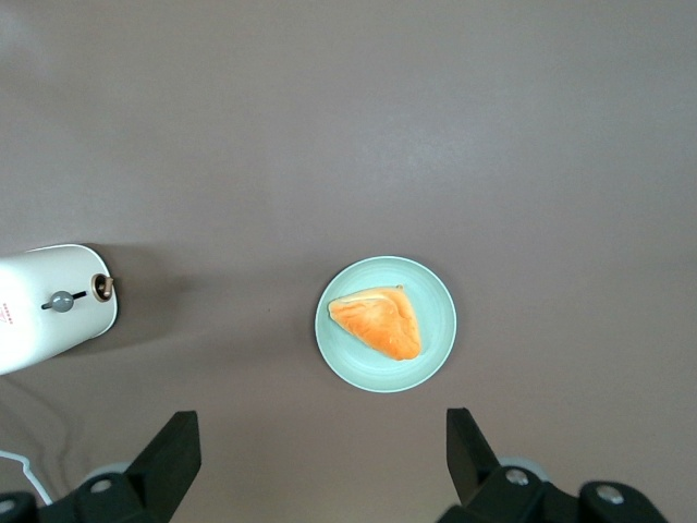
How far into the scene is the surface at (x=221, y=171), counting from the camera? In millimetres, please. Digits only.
583
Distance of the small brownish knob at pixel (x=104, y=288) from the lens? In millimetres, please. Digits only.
563
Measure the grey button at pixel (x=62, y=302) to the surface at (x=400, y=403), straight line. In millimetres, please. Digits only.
462
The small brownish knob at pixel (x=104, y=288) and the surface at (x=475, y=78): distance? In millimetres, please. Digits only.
580
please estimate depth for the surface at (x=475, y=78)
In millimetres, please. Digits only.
571
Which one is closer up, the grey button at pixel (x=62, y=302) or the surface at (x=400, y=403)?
grey button at pixel (x=62, y=302)
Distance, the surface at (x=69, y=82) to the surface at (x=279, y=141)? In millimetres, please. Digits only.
295
